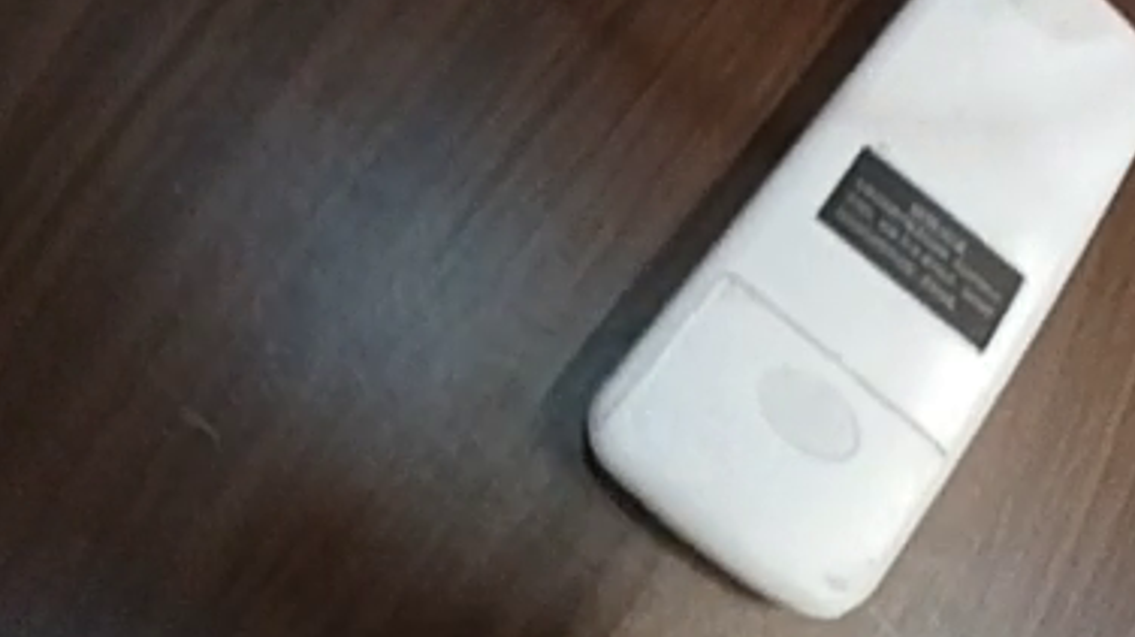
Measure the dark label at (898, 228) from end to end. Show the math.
Actual size: about 3.6 cm
Endpoints: (841, 182), (1003, 313)
Apparent size = sqrt((1003 - 841)^2 + (313 - 182)^2) = 208 px
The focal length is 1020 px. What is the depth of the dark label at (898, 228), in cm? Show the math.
Distance from the camera = focal length * actual size / apparent size = 1020 * 3.6 / 208 = 17.7 cm
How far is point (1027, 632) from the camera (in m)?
0.175
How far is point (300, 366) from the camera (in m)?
0.158
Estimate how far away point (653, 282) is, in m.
0.175
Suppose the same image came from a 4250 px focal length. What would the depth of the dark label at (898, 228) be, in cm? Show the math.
Distance from the camera = focal length * actual size / apparent size = 4250 * 3.6 / 208 = 73.6 cm
